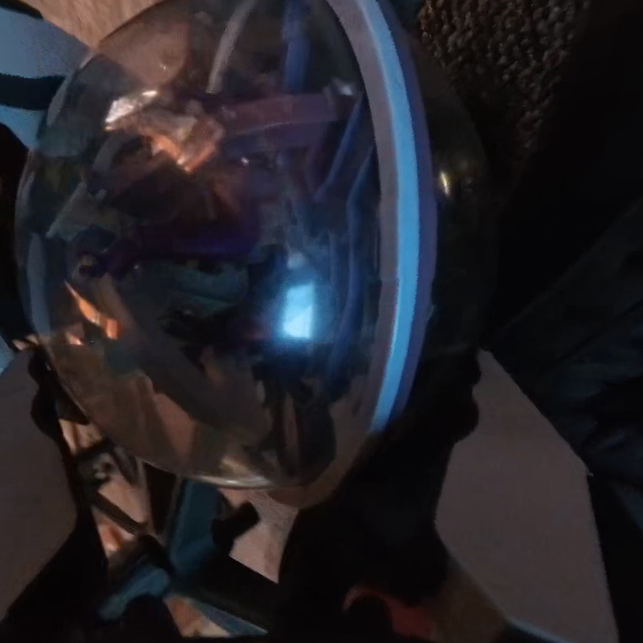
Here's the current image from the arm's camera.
<question>If you stretched a string from the spot at pixel 177,563 straight to the spot at pixel 283,335, how long would it be? Tell me briefly.</question>
<answer>The distance is about 51 cm.</answer>
<question>Is the spot at pixel 177,563 set back farther from the camera than the spot at pixel 155,154? (Y/N)</question>
<answer>Y.</answer>
<question>The spot at pixel 543,80 is further than the spot at pixel 322,268 by how much? Tell me briefly.</question>
<answer>Around 17 cm deeper.</answer>
<question>Which is further into the scene, the spot at pixel 373,356 or the spot at pixel 525,277? Tell me briefly.</question>
<answer>I think the spot at pixel 525,277.</answer>
<question>What's the distance to the spot at pixel 283,335 from the camera position? Tell me briefly.</question>
<answer>Close to 9 cm.</answer>
<question>Q: distance between the spot at pixel 543,80 and the spot at pixel 373,356? Tell me briefly.</question>
<answer>Around 23 cm.</answer>
